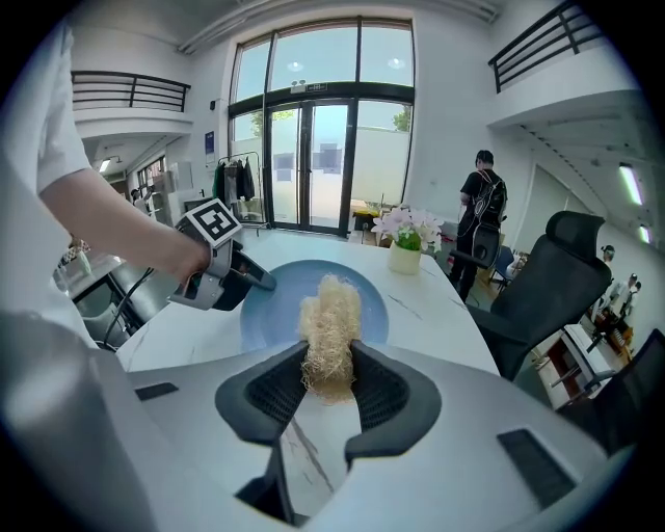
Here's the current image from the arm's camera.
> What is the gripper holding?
It is holding a bundle of pale tan, fibrous material.
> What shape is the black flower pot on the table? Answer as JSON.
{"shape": "rounded, like a small cup", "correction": "The flower pot is pale cream, not black."}
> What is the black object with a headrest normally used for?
It is an office chair, used for sitting at a desk or table.
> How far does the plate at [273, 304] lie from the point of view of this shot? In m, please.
roughly 0.28 metres
